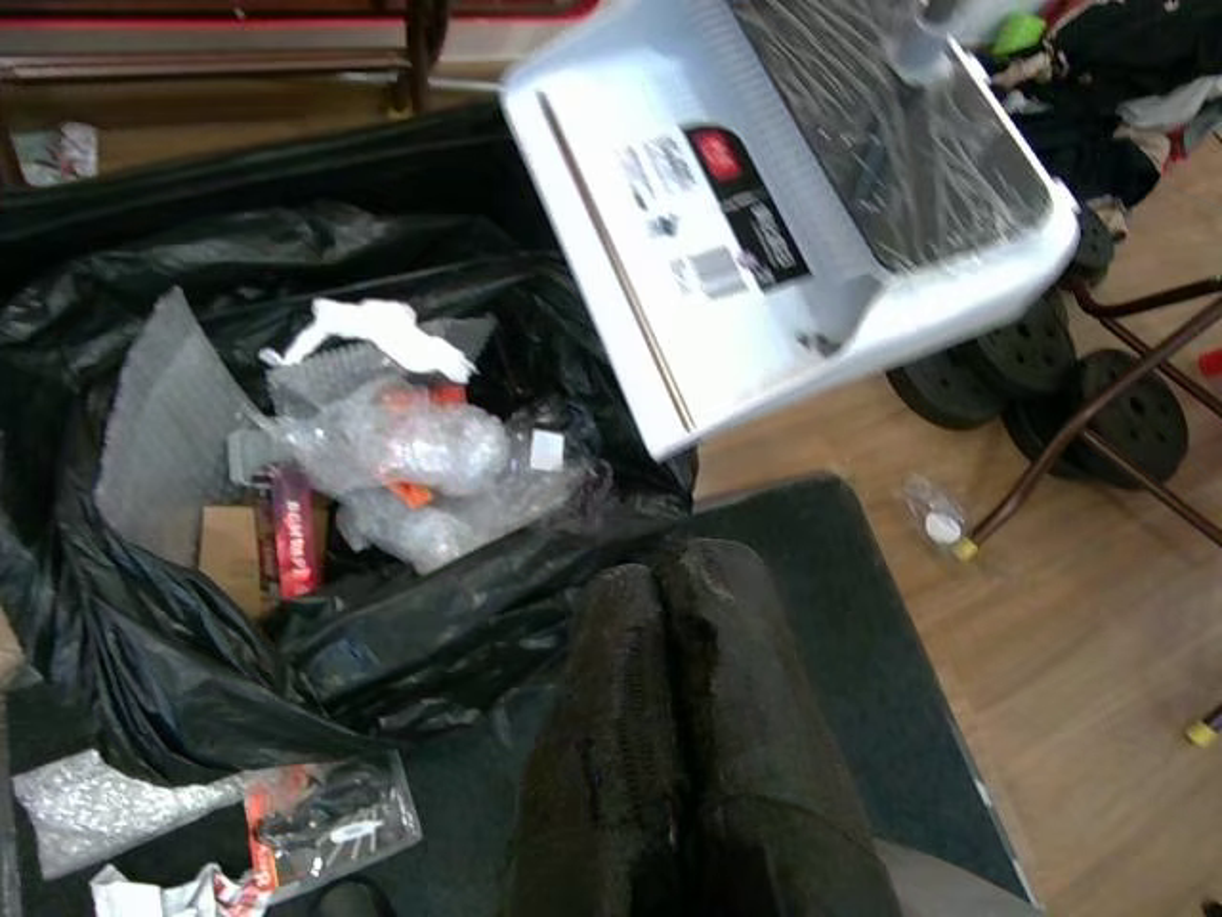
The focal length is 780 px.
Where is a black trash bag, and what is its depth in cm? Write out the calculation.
Pixel: (401, 654)
Edge pixels: (219, 214), (429, 735)
Size in pixels = √((429 - 219)² + (735 - 214)²) = 562 px
Actual size ≈ 41.7 cm
Depth = focal length × actual size / size in pixels = 780 × 41.7 / 562 = 57.9 cm
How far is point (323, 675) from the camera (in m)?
0.532
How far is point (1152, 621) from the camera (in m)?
1.129
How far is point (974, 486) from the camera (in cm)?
110.8
